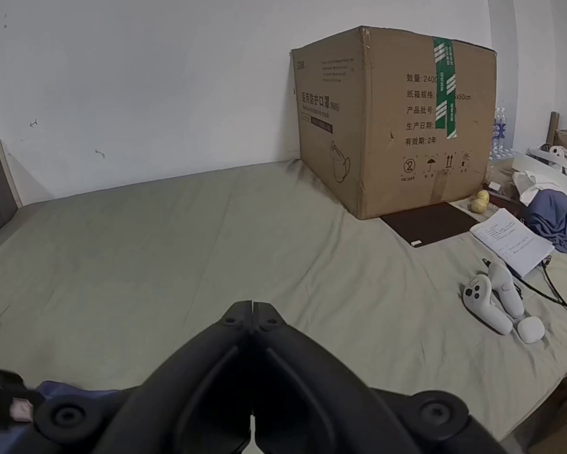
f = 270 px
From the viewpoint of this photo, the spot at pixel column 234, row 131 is 1111 mm away.
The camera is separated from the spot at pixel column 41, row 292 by 462 mm.
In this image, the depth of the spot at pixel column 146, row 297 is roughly 490 mm.
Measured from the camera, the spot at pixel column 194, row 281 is 537 mm away.
